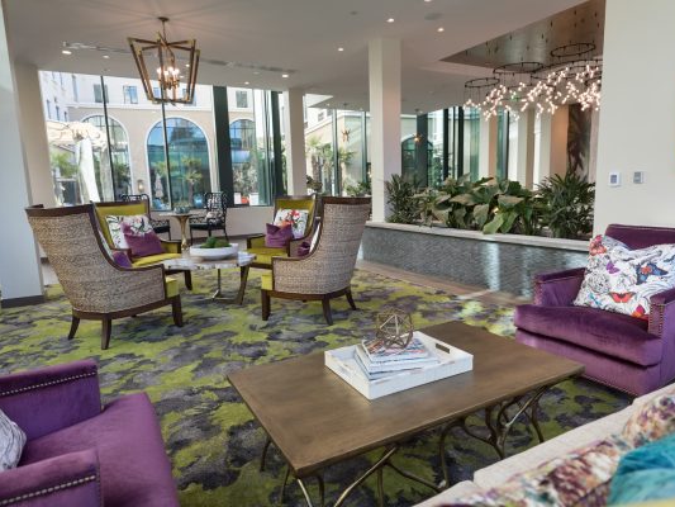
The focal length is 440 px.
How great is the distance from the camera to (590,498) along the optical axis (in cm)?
60

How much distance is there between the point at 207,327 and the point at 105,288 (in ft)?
2.75

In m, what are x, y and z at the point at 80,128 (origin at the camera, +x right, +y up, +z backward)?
(-5.01, 2.43, -8.49)

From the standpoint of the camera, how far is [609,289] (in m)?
2.53

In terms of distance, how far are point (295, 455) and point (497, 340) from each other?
1198 mm

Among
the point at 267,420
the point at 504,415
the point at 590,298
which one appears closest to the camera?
the point at 267,420

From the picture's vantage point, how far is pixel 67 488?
0.86 meters

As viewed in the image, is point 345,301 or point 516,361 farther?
point 345,301

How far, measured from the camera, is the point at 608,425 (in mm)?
1036

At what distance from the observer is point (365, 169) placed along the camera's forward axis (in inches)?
481

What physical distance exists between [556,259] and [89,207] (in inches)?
151

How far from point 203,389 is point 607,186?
10.8 feet

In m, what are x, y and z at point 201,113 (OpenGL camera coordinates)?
(-2.92, 3.01, -9.37)

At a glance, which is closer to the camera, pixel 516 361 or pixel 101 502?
pixel 101 502

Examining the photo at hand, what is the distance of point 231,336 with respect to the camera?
344cm

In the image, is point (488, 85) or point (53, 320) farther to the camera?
point (488, 85)

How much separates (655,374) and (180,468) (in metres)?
2.27

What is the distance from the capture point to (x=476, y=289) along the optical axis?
4.63 m

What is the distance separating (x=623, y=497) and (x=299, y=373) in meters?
1.30

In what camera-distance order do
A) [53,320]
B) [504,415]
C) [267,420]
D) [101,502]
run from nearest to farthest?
1. [101,502]
2. [267,420]
3. [504,415]
4. [53,320]

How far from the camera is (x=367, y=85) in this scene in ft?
28.6

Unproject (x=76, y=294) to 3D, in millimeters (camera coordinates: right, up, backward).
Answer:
(-1974, -311, -3296)

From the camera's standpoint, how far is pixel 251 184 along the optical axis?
32.5 ft
